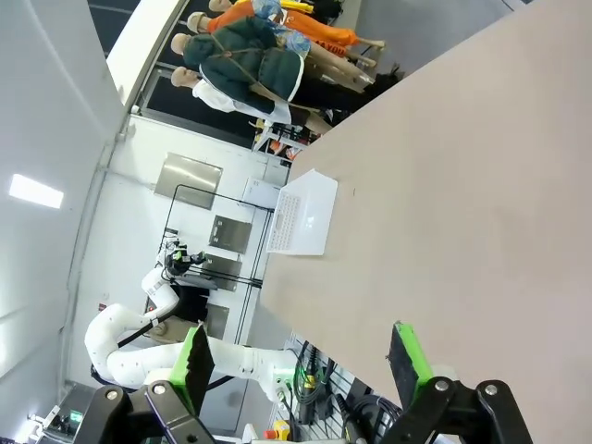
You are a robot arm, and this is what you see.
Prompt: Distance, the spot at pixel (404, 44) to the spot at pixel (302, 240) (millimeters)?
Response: 2195 millimeters

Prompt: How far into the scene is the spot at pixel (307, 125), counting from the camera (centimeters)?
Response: 254.9 centimeters

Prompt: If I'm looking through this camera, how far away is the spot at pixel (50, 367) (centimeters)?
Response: 310.5 centimeters

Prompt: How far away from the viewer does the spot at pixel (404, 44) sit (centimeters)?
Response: 229.3 centimeters

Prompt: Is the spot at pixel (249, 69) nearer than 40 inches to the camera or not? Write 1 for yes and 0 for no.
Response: 0

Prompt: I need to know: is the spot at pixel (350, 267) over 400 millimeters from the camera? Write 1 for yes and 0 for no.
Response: 1

